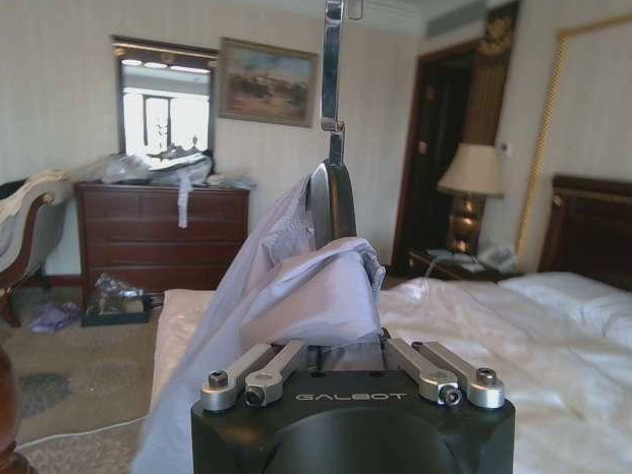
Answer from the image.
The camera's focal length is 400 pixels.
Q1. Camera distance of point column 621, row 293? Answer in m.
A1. roughly 1.877 m

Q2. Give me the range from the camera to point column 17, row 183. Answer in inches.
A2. roughly 113.6 in

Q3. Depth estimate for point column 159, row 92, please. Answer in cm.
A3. roughly 309.2 cm

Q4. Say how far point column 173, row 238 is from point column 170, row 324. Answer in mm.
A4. roughly 1703 mm

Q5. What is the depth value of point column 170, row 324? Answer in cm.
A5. roughly 135.3 cm

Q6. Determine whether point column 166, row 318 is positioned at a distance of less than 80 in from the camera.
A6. yes

